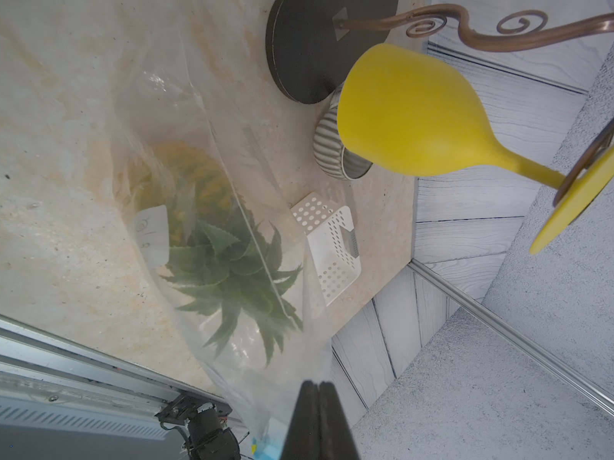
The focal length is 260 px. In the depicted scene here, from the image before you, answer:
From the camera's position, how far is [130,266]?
345mm

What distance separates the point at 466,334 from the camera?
2.489 ft

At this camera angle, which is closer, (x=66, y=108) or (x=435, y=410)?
(x=66, y=108)

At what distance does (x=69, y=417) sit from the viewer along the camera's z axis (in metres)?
0.393

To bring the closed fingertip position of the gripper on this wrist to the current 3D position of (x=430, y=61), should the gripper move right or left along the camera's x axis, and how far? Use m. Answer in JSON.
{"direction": "right", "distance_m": 0.086}

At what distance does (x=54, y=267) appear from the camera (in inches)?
11.57

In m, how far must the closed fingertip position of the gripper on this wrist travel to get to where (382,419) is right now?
0.817

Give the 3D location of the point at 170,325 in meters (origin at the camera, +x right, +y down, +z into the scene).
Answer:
(-0.232, 0.153, 0.432)

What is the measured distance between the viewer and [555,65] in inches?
14.64

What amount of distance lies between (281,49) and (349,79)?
6.19 inches

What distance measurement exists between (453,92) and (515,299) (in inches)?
29.00

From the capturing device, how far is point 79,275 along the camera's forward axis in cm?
31.3

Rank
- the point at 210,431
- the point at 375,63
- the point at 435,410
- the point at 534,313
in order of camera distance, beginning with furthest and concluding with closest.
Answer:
the point at 435,410 → the point at 534,313 → the point at 210,431 → the point at 375,63

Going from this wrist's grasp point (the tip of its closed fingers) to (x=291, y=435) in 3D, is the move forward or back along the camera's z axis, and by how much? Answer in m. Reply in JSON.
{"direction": "back", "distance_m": 0.028}

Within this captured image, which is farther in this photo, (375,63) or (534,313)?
(534,313)

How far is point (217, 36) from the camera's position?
0.288 metres

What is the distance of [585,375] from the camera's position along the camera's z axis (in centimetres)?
62.2

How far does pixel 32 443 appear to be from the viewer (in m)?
0.375

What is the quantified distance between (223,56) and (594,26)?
0.308 metres

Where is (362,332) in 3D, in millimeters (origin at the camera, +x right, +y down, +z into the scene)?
(189, 332, 869)

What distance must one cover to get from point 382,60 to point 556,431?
0.913m

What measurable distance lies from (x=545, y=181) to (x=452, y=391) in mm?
775

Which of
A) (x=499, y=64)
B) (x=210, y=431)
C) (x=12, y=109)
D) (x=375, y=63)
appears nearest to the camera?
(x=375, y=63)

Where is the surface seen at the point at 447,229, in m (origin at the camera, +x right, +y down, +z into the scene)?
(0.393, 0.000, 0.718)

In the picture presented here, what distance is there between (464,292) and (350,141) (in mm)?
811

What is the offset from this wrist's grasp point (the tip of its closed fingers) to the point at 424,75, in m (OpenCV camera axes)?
(0.077, -0.151, 0.082)

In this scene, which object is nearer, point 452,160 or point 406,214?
point 452,160
